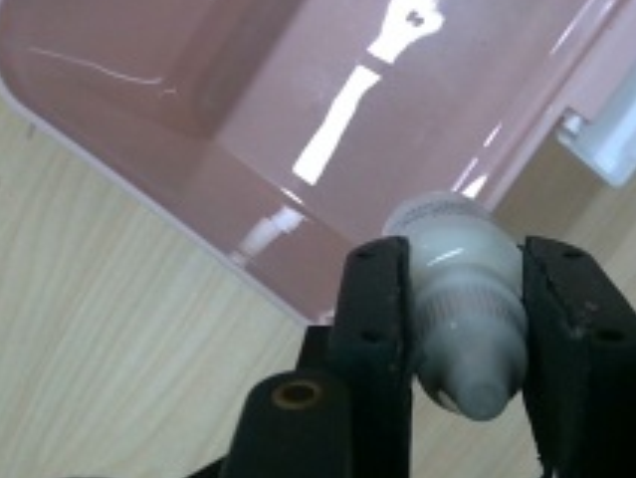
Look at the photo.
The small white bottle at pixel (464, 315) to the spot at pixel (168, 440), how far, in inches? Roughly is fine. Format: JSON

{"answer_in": 11}

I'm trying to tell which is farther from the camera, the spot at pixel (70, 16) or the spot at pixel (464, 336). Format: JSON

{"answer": "spot at pixel (70, 16)"}

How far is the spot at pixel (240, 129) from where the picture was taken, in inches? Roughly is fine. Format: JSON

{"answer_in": 13}

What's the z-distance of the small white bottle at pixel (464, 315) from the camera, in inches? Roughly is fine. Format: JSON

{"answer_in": 4}

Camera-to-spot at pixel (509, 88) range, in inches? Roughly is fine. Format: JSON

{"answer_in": 11}

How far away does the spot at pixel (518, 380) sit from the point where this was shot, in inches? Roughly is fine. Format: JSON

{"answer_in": 4}

